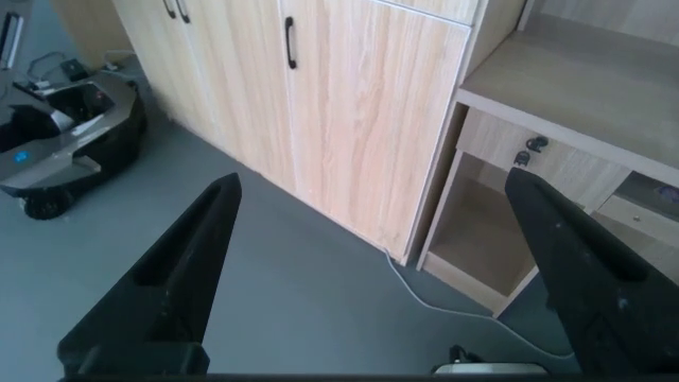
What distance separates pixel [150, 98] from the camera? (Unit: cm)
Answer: approximately 146.5 cm
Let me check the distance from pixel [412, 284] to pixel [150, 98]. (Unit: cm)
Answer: approximately 128.6 cm
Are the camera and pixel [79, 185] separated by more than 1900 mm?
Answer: no
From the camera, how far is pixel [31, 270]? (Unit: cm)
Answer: approximately 100.4 cm
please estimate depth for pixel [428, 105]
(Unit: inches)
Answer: approximately 25.8 in
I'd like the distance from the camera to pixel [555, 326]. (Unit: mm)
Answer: approximately 933 mm
